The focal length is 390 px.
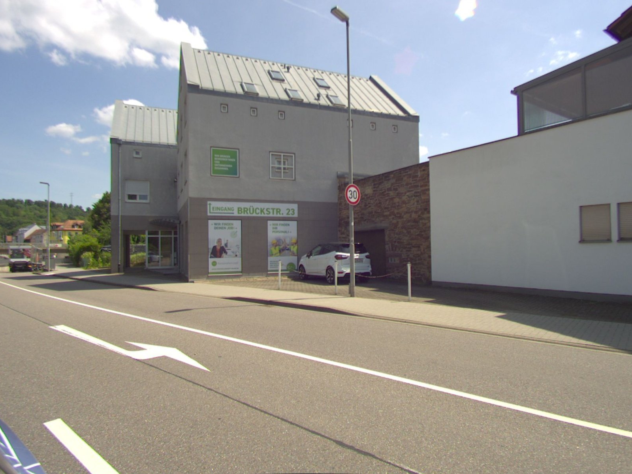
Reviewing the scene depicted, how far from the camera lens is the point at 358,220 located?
18.7 m

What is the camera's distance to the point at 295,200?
19.2 m

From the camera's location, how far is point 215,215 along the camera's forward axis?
17.7 meters

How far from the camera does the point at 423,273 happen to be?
49.8ft

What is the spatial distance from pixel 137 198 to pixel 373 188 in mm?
16877

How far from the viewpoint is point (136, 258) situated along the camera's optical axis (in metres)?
36.9

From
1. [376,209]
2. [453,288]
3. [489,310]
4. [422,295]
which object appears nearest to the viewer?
[489,310]

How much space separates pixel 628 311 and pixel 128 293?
1543 cm

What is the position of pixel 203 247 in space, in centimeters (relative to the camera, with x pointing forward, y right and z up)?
(1746, -501, -45)

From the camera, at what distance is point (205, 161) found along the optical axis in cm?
1764

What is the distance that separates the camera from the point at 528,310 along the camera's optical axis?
9036 mm

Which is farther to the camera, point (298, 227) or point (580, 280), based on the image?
point (298, 227)

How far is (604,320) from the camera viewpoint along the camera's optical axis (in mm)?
7659

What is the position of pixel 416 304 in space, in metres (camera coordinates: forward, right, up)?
(10.09, 2.57, -1.67)

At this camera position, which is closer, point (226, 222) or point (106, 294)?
point (106, 294)

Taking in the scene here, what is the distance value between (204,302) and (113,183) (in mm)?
18149

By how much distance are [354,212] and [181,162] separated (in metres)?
9.62

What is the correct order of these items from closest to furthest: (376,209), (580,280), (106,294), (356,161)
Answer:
(580,280)
(106,294)
(376,209)
(356,161)

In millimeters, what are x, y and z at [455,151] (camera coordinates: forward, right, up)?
(13167, 4640, 2770)

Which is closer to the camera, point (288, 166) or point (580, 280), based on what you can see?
point (580, 280)

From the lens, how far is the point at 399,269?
16268 millimetres

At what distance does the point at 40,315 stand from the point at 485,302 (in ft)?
36.4

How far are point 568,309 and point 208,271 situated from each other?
13.6m
